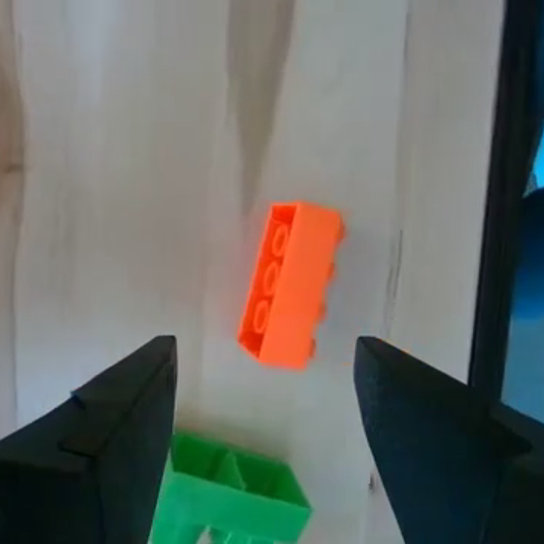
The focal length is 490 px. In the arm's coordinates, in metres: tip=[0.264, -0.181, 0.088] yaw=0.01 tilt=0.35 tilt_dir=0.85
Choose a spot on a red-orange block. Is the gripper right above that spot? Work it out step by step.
Red-orange block: pixel (287, 284)
Spot straight below the gripper: (196, 300)
Error right in the image ≈ 0.029 m
Error up in the image ≈ 0.010 m
Image right, in the arm's axes = (cos(yaw), sin(yaw)) = (cos(0.01), sin(0.01)) = (1.000, 0.010)
Image up, in the arm's axes = (-sin(yaw), cos(yaw)) = (-0.010, 1.000)
Move = error right * image right + error up * image up = 0.029 * (1.000, 0.010) + 0.010 * (-0.010, 1.000) = (0.029, 0.010) m
Target = tip + move = (0.264, -0.181) + (0.029, 0.010) = (0.293, -0.171) m
Length of the move = sqrt(0.029^2 + 0.010^2) = 0.031 m
Lined up (within 0.02 m)? 0.031 >= 0.02, so no
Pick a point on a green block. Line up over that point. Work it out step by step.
Green block: pixel (228, 484)
Spot straight below the gripper: (196, 300)
Error right in the image ≈ 0.009 m
Error up in the image ≈ -0.073 m
Image right, in the arm's axes = (cos(yaw), sin(yaw)) = (cos(0.01), sin(0.01)) = (1.000, 0.010)
Image up, in the arm's axes = (-sin(yaw), cos(yaw)) = (-0.010, 1.000)
Move = error right * image right + error up * image up = 0.009 * (1.000, 0.010) + (-0.073) * (-0.010, 1.000) = (0.010, -0.073) m
Target = tip + move = (0.264, -0.181) + (0.010, -0.073) = (0.274, -0.254) m
Length of the move = sqrt(0.010^2 + (-0.073)^2) = 0.074 m
Lined up before the move (within 0.02 m)? 0.074 >= 0.02, so no
